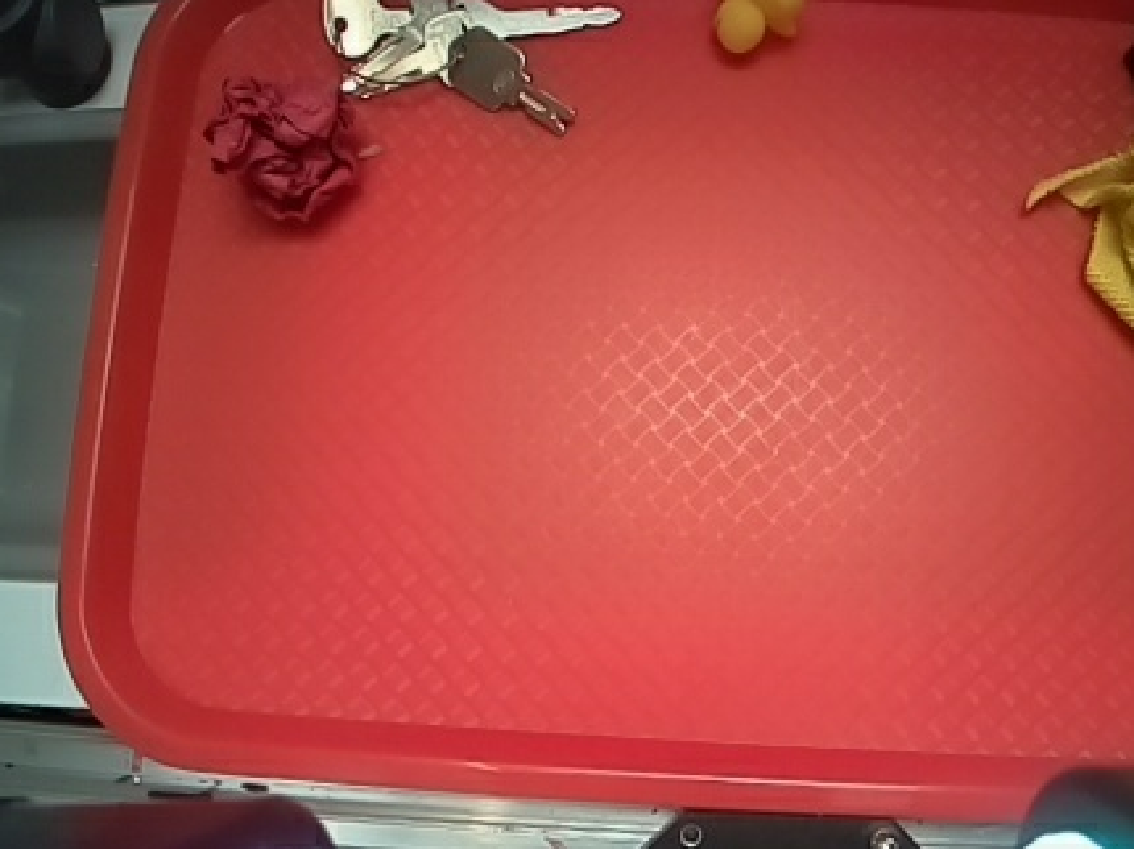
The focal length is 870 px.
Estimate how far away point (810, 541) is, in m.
0.296
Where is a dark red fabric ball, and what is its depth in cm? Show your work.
Position in the image: (288, 151)
Edges: (223, 84), (347, 191)
Apparent span = √((347 - 223)² + (191 - 84)²) = 164 px
Actual span ≈ 5.7 cm
Distance = focal length · actual span / apparent span = 870 · 5.7 / 164 = 30.2 cm
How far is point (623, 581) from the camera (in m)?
0.296
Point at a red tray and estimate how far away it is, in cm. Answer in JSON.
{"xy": [671, 555], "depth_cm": 29.6}
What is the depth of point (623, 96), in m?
0.314
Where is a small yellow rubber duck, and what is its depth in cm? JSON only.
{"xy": [760, 3], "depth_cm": 30.0}
